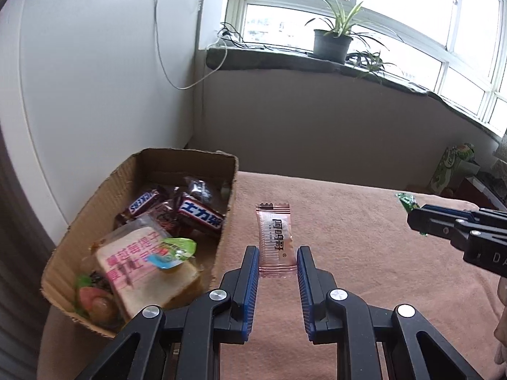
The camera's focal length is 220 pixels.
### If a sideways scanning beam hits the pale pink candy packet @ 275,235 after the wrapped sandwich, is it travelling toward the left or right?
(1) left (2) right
2

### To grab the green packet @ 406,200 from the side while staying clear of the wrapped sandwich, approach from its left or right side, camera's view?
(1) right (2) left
1

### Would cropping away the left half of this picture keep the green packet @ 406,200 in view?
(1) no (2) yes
2

